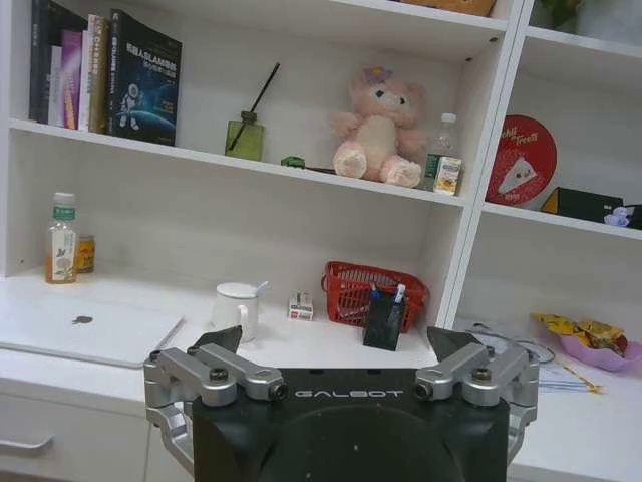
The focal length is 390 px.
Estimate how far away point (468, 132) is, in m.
0.852
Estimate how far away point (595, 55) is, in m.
0.781
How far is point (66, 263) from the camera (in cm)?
87.1
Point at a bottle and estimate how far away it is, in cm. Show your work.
Position in the image: (61, 233)
Opposite edges: (60, 284), (64, 193)
Span in pixels = sqrt((64 - 60)^2 + (284 - 193)^2) = 91 px
Real span: about 20.2 cm
Distance = focal length * real span / span in pixels = 390 * 20.2 / 91 = 86.6 cm
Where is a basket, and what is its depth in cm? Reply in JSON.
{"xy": [346, 281], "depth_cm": 89.3}
